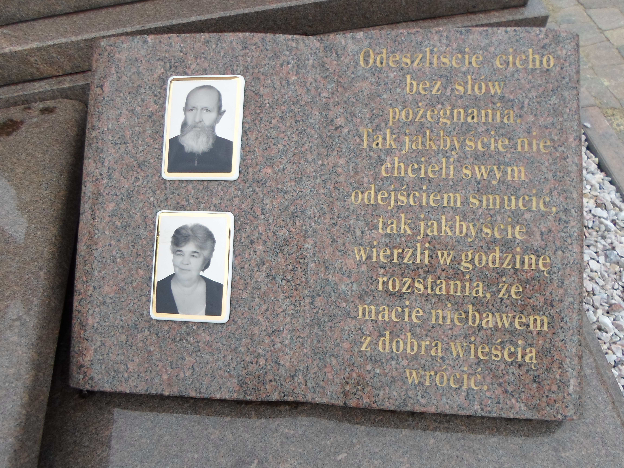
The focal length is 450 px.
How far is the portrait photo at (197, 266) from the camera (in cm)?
49.2
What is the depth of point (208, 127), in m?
0.500
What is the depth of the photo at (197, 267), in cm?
49.2
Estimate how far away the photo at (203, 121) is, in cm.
50.4
